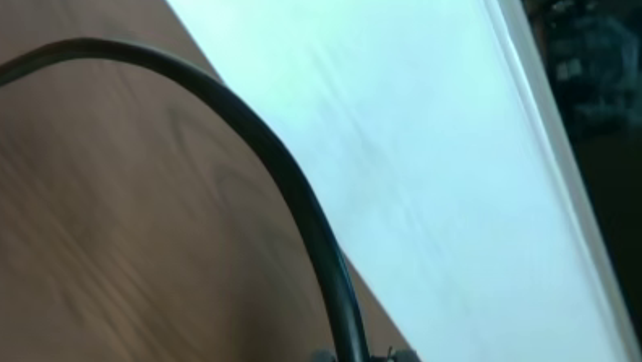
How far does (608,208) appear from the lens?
96.6 centimetres

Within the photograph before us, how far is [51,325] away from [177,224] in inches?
6.69

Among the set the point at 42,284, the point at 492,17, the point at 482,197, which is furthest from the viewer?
the point at 482,197

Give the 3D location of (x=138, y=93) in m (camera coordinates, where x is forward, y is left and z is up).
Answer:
(0.600, 0.199, 0.096)

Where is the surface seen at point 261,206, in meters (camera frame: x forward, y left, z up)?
(0.727, 0.078, -0.036)

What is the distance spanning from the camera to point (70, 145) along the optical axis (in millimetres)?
522

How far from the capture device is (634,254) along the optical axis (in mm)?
999

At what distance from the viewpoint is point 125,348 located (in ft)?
1.718

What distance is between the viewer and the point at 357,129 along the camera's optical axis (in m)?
0.698

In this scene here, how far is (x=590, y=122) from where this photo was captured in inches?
35.08

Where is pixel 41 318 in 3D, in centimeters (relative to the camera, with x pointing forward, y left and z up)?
(46.7, 23.8, -11.8)

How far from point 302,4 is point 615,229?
0.765 metres

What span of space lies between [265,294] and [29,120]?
34.3cm

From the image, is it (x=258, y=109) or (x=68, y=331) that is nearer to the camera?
(x=68, y=331)

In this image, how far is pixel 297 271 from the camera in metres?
0.761

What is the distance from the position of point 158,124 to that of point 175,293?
190 millimetres

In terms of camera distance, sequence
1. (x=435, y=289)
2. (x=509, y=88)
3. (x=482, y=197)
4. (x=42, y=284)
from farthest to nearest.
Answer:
(x=435, y=289), (x=482, y=197), (x=509, y=88), (x=42, y=284)

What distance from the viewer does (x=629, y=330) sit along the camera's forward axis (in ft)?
2.696

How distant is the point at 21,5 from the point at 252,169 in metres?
0.318

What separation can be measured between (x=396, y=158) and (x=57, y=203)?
1.328 ft

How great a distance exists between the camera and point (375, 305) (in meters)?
0.908

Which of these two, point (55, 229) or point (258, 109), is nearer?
point (55, 229)

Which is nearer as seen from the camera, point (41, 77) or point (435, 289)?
point (41, 77)
